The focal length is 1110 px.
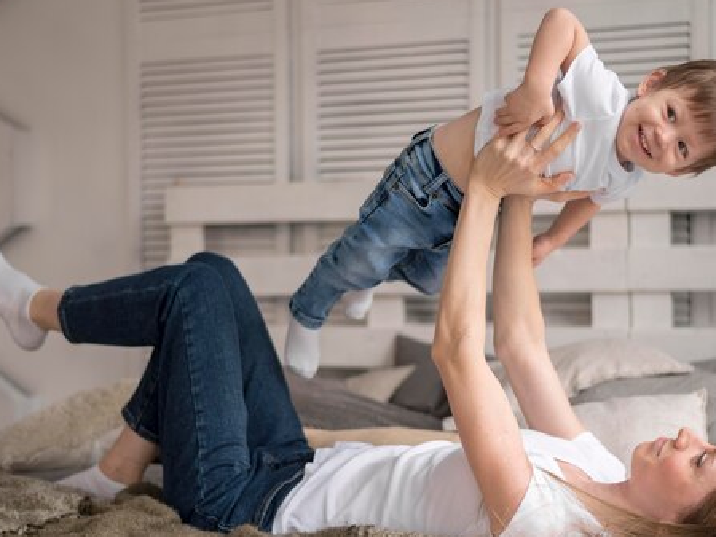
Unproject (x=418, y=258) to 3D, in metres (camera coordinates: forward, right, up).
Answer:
(1.98, 0.11, 0.02)

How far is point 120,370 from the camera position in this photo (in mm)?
3799

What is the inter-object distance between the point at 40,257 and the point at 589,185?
2599 mm

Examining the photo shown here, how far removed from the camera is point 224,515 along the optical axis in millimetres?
1721

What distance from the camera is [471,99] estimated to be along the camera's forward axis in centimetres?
331

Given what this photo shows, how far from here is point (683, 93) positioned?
168cm

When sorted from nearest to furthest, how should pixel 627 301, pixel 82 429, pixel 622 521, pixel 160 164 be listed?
pixel 622 521, pixel 82 429, pixel 627 301, pixel 160 164

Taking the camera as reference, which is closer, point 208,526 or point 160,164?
point 208,526

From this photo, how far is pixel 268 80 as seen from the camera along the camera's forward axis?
3592mm

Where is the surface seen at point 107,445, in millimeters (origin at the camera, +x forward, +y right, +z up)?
(2381, -529, -375)

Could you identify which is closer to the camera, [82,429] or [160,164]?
[82,429]

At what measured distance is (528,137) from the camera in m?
1.68

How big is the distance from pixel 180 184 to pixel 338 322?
0.71m

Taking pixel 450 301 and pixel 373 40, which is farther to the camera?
pixel 373 40

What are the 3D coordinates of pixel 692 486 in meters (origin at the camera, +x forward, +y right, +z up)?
(1.49, 0.45, -0.30)

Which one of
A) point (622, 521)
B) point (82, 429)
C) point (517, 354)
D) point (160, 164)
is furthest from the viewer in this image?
point (160, 164)

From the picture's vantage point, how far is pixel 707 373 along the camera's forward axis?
2546 millimetres

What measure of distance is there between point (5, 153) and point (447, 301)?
268cm

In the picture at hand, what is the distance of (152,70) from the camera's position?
3739 mm

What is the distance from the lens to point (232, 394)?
1781mm

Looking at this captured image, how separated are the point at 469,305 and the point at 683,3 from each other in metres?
1.88

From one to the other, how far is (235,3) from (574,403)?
6.21ft

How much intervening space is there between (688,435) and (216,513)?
0.72 meters
